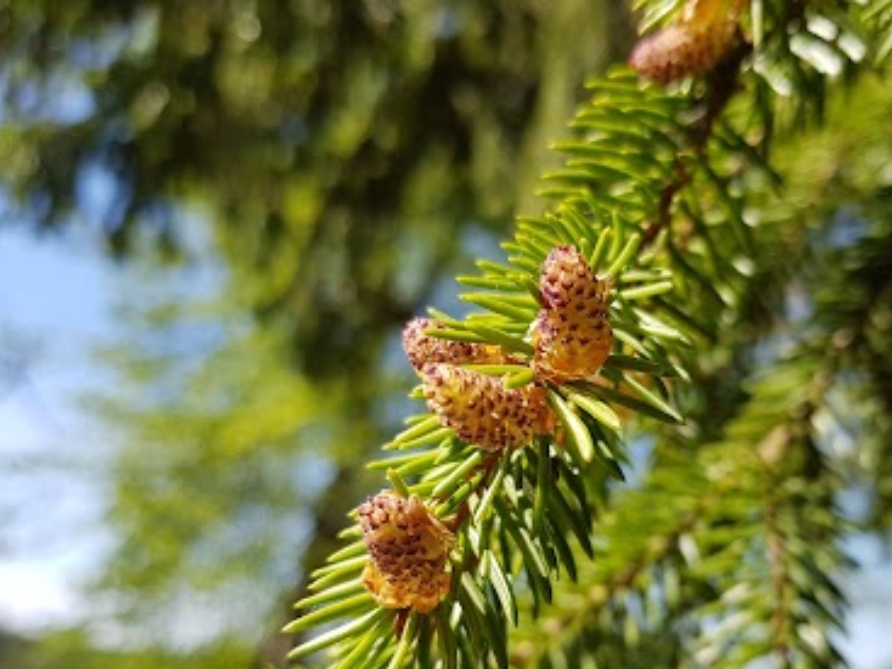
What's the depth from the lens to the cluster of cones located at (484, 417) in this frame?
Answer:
0.194m
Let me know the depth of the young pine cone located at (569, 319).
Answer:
0.196m
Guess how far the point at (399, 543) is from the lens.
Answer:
0.193m
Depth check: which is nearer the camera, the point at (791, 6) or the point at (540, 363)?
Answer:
the point at (540, 363)
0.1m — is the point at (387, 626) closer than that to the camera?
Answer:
no
